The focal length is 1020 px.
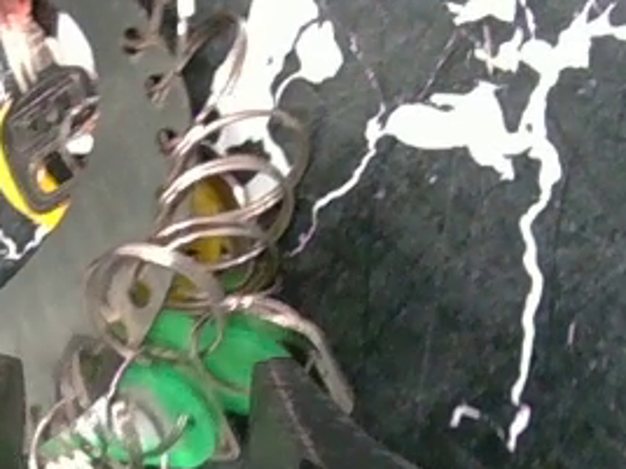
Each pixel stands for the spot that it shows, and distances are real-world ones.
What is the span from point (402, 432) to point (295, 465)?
0.211ft

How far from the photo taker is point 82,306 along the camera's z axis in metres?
0.159

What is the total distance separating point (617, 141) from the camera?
138mm

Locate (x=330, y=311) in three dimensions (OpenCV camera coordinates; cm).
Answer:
(0.2, 1.2, 16.0)

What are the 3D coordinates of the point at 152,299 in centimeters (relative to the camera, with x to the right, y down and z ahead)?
(-2.4, 1.0, 15.1)

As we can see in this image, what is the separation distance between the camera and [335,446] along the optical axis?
0.340ft

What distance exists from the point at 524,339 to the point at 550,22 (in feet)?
0.144

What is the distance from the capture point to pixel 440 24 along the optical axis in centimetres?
14.4

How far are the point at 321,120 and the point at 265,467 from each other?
0.184 ft

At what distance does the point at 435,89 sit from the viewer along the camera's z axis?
0.146m

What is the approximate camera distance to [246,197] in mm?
158

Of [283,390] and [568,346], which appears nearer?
[283,390]

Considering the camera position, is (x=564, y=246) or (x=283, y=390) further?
(x=564, y=246)

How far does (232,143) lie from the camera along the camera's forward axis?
15.9 centimetres

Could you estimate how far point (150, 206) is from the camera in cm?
15.2

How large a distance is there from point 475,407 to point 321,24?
6.1cm

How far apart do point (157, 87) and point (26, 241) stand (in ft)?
0.158

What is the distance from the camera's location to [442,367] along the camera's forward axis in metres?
0.154

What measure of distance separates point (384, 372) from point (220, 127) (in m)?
0.045

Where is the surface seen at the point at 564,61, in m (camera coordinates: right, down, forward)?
(0.032, -0.023, 0.139)
